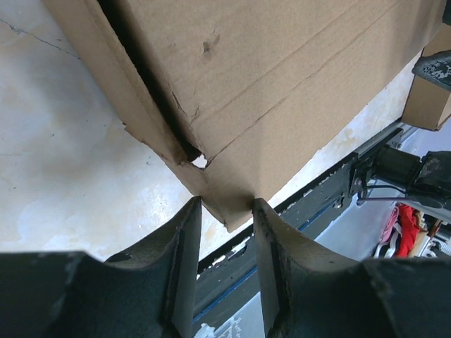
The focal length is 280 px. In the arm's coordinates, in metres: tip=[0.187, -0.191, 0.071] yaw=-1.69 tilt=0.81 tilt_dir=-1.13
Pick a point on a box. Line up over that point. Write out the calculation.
Box: pixel (246, 84)
Going straight down, the gripper lands at: (230, 204)
Offset right in the picture ≈ -0.002 m
Offset up in the picture ≈ 0.065 m
Picture right, in the arm's axes = (cos(yaw), sin(yaw)) = (cos(-1.69), sin(-1.69)) = (-0.119, -0.993)
Picture up, in the arm's axes = (-sin(yaw), cos(yaw)) = (0.993, -0.119)
Move = offset right * picture right + offset up * picture up = -0.002 * (-0.119, -0.993) + 0.065 * (0.993, -0.119) = (0.065, -0.006) m
Target = tip + move = (0.187, -0.191) + (0.065, -0.006) = (0.252, -0.197) m
Distance to move = sqrt(0.065^2 + (-0.006)^2) = 0.065 m
Lined up before moving (within 0.02 m)? 0.065 >= 0.02, so no
